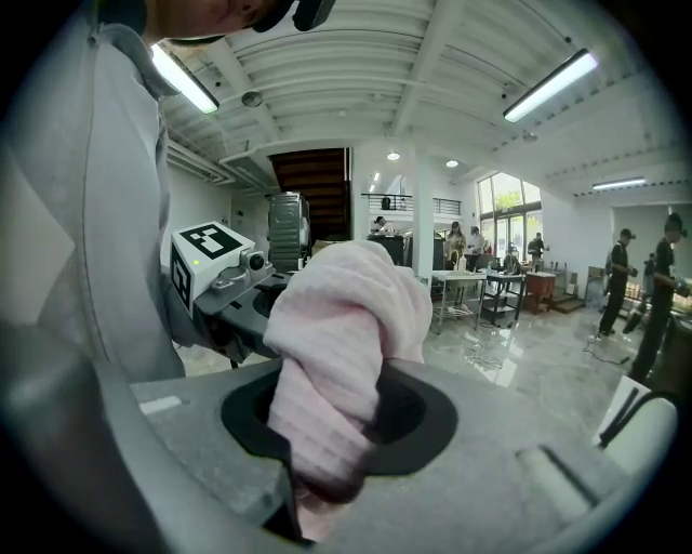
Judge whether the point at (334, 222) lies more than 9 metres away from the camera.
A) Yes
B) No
B
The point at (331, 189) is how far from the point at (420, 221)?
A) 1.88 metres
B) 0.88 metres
A
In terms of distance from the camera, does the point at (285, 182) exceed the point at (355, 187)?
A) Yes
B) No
A
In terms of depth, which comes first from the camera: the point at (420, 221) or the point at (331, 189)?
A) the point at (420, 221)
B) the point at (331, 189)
A
